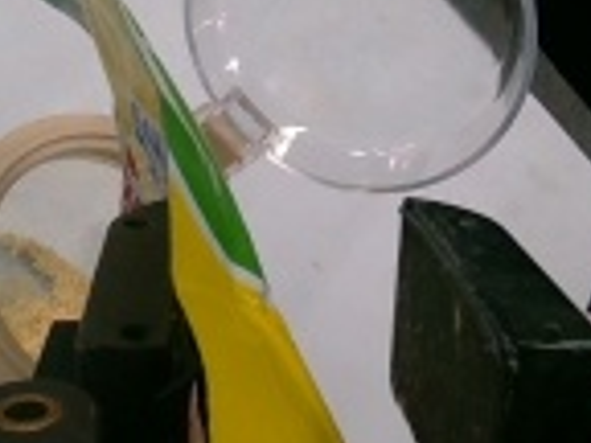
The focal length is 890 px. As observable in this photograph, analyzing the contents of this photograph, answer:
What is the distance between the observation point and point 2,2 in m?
0.32

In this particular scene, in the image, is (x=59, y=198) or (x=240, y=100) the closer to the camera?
(x=240, y=100)

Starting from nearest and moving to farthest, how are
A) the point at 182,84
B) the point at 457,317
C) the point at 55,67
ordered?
1. the point at 457,317
2. the point at 55,67
3. the point at 182,84

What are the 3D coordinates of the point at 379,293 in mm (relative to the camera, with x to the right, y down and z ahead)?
(35, 30, 379)

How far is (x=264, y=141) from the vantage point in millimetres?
227

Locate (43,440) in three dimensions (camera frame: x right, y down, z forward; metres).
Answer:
(-0.020, 0.018, 0.069)

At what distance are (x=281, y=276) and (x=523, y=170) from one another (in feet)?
0.55

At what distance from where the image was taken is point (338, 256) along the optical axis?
372 mm

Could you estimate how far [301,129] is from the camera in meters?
0.22

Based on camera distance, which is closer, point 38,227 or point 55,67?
point 38,227

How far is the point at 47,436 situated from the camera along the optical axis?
70 mm

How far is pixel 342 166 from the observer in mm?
222

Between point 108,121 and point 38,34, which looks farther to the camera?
point 38,34

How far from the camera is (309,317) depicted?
35.4 centimetres

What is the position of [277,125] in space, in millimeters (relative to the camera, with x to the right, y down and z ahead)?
(-5, -24, 225)

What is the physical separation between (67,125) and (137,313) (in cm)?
13.7

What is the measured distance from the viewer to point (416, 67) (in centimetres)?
20.8

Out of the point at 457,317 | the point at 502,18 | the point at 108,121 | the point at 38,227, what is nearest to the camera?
the point at 457,317

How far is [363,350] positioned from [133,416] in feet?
0.95

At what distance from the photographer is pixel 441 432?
3.71 inches

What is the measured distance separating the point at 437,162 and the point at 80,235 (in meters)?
0.14

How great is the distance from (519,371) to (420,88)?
13.8 centimetres

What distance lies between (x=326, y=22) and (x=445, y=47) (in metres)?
0.03
